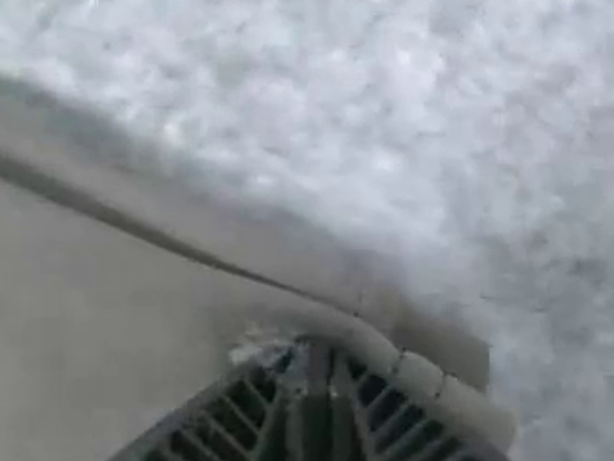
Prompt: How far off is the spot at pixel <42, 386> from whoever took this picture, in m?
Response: 0.126 metres

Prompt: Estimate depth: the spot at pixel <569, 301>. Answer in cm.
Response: 13.5 centimetres

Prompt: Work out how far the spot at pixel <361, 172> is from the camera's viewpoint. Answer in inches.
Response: 5.2 inches

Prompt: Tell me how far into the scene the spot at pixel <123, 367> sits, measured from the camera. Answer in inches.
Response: 5.0 inches

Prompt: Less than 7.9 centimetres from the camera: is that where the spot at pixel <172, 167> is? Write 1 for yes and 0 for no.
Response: 0

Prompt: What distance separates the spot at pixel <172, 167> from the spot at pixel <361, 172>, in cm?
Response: 2.8 centimetres

